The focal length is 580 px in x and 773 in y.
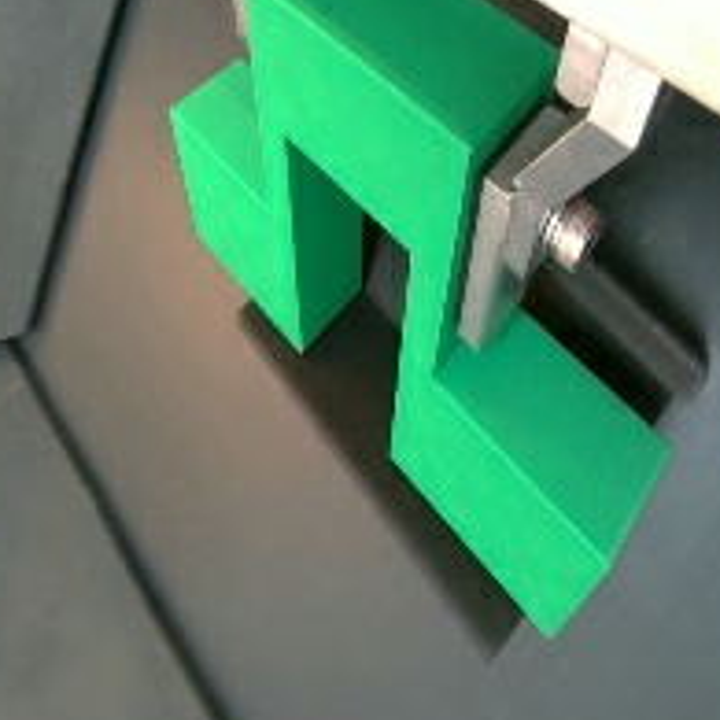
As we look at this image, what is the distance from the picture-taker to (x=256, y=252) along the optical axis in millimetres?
184

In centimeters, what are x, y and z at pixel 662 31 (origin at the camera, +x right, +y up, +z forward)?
(3.6, 2.9, 6.8)

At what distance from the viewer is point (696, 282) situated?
166mm

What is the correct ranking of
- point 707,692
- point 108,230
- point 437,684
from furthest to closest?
point 108,230 → point 437,684 → point 707,692

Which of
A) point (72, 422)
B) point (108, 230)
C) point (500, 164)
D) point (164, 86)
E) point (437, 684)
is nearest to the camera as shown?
point (500, 164)

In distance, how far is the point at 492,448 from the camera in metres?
0.14

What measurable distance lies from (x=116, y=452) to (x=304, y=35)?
245 millimetres

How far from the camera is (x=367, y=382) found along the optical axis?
199 mm

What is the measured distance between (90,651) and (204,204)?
19.2cm

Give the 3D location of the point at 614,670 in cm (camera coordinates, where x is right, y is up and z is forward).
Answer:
(8.2, -7.5, 18.8)

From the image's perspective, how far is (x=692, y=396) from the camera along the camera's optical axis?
12.7 centimetres

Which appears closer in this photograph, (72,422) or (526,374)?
(526,374)

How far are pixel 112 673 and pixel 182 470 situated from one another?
0.08 meters

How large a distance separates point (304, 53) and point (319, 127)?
1.3cm

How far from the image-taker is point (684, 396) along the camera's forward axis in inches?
5.02

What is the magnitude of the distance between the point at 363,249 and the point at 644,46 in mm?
146

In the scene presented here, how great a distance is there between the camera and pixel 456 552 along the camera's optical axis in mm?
178

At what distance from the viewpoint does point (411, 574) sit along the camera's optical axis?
0.733 feet

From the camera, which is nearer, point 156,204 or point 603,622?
point 603,622

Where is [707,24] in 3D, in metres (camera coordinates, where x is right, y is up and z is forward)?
(0.039, 0.029, 0.064)

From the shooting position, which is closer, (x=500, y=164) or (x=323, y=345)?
(x=500, y=164)

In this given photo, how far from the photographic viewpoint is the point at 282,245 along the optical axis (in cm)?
16.9

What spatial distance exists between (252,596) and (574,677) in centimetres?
14.1
